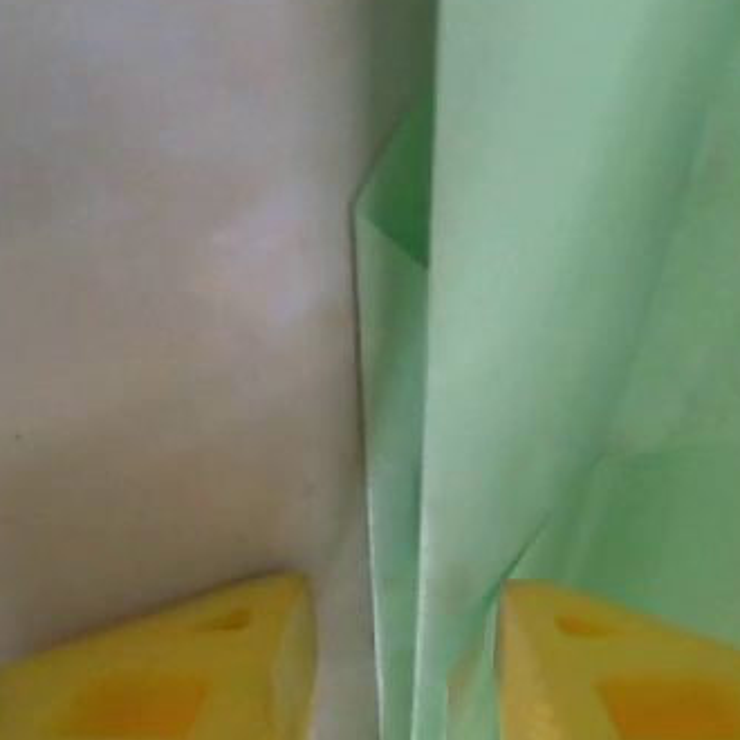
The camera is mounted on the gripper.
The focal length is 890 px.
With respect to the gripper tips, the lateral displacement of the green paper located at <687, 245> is 39 mm right.
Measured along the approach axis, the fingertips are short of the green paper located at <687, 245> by 43 mm.
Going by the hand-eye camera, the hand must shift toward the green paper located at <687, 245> up.
